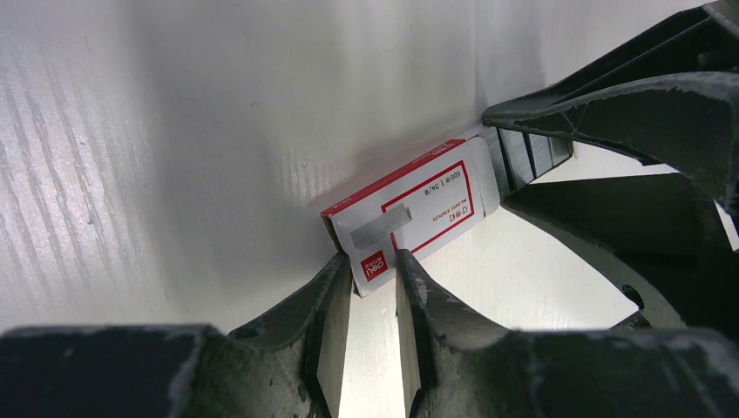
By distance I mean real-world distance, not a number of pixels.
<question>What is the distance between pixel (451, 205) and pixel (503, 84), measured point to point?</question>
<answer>around 6.2 cm</answer>
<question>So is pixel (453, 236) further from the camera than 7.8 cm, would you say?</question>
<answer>yes</answer>
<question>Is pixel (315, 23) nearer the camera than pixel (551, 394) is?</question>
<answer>no</answer>
